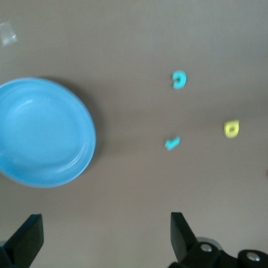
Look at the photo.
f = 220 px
Q: Which is more close to camera, the round mid-blue plate at (36, 132) or pixel (82, 198)?
a. the round mid-blue plate at (36, 132)
b. pixel (82, 198)
A: a
Q: Pixel (177, 55) and pixel (215, 140): which is further from the camera?
a. pixel (215, 140)
b. pixel (177, 55)
A: a
Q: depth of pixel (141, 188)
a. 228 mm
b. 441 mm
A: b
